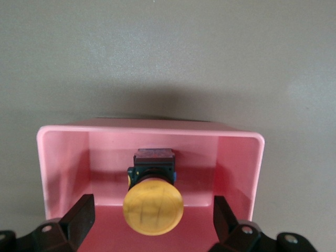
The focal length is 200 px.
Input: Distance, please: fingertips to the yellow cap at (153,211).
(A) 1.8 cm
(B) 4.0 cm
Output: (B)
